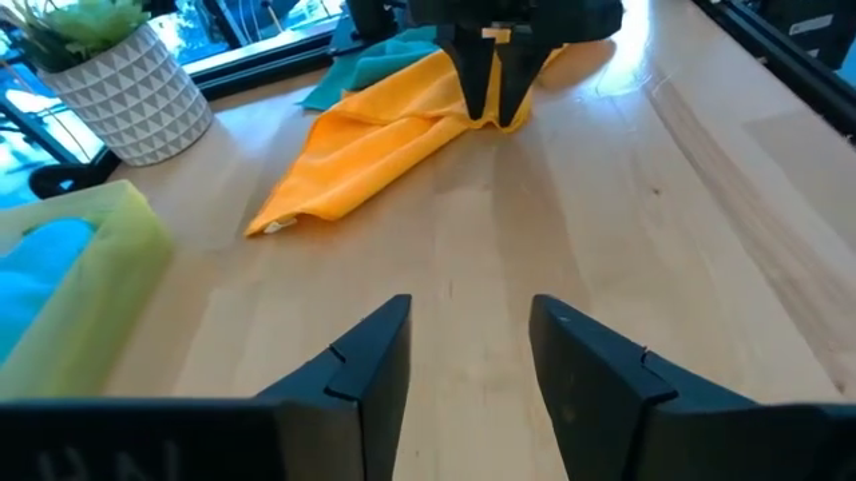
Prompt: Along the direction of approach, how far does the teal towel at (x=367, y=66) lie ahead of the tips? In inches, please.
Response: Approximately 16.3 in

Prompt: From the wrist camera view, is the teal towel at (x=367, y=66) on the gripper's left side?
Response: Yes

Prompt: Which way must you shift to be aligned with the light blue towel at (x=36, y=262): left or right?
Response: Left

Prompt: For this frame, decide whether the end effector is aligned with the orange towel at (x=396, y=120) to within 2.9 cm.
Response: No

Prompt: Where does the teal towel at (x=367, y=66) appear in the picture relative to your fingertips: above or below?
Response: Above

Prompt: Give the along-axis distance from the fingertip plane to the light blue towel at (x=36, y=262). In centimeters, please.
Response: Approximately 21.3 cm

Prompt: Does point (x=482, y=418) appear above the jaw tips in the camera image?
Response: No

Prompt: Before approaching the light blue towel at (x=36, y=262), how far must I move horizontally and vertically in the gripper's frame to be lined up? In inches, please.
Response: Left: 12.6 in / down: 2.8 in

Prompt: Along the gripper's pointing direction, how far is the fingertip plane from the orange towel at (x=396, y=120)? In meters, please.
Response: Approximately 0.337 m

